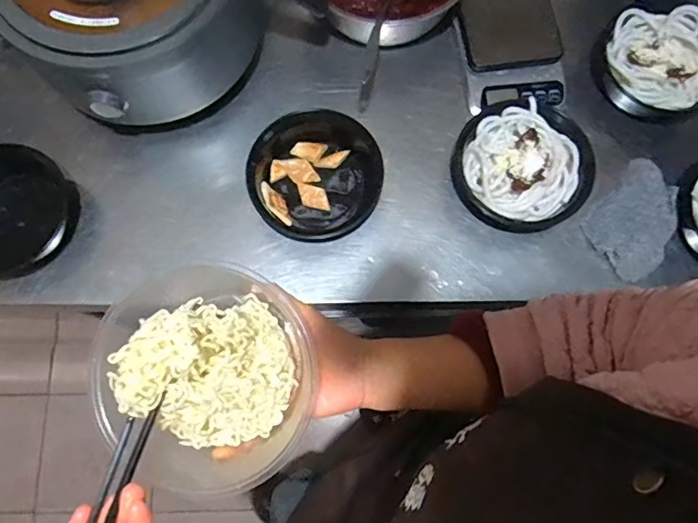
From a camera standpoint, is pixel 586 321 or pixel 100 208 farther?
pixel 100 208

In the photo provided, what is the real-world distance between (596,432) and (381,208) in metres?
0.495

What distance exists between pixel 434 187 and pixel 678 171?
0.334 m

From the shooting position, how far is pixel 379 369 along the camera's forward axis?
41.5 centimetres

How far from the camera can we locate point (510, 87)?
2.349ft

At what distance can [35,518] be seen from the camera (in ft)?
4.325

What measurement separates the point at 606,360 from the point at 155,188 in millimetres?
573

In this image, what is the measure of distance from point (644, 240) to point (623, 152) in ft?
0.436

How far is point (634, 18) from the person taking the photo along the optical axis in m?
0.730

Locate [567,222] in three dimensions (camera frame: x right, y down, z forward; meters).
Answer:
(0.288, -0.051, 0.675)

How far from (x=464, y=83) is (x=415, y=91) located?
0.229ft

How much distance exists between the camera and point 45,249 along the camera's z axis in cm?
67.2

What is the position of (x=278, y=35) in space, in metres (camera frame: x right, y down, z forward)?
(-0.106, -0.340, 0.762)

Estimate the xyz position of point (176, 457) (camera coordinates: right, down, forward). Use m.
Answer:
(-0.135, 0.154, 0.393)

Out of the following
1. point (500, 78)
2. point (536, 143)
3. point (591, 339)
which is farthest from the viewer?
point (500, 78)

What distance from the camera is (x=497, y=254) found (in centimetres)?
67.3

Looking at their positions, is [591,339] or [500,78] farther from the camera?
[500,78]

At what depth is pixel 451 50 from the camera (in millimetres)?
755

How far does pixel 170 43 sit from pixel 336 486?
23.63 inches

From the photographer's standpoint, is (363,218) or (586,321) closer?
(586,321)

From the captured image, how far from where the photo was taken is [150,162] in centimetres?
69.5

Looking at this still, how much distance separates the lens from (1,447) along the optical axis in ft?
4.581

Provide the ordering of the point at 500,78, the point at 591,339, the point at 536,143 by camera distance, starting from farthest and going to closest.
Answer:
the point at 500,78, the point at 536,143, the point at 591,339
